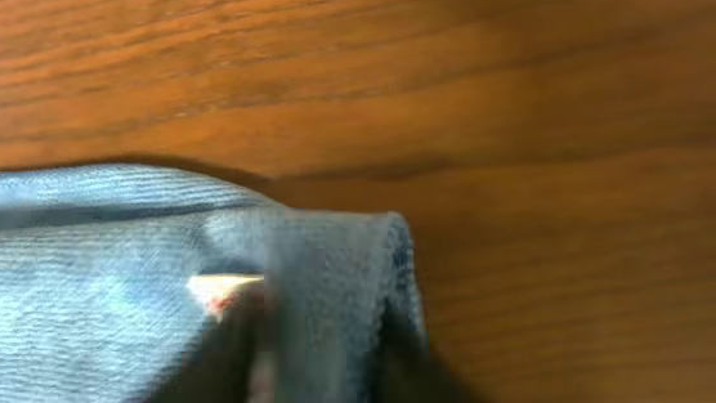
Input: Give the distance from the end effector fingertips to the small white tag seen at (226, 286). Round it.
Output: Approximately 1 inch.
